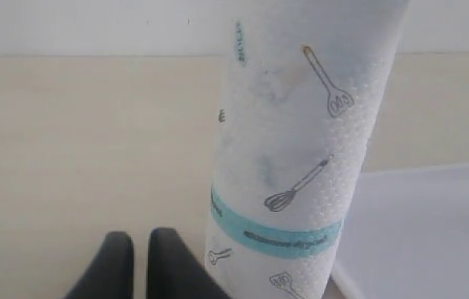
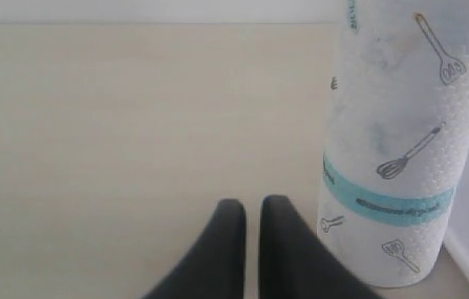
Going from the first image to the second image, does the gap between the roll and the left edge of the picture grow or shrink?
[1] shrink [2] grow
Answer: 2
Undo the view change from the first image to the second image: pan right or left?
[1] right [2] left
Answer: 1
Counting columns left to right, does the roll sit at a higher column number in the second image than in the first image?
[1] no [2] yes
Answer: 2
